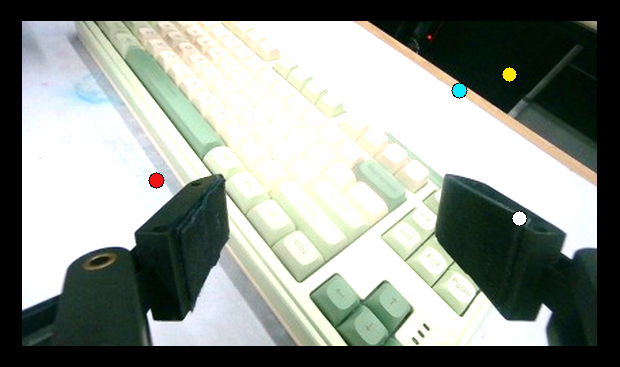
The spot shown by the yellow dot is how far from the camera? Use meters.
1.415 meters
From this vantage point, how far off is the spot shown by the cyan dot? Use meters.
0.456 meters
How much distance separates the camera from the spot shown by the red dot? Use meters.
0.185 meters
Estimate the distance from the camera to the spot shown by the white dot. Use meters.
0.069 meters
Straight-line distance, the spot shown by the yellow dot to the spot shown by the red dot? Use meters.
1.710 meters
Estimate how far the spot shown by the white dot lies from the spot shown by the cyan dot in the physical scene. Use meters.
0.454 meters
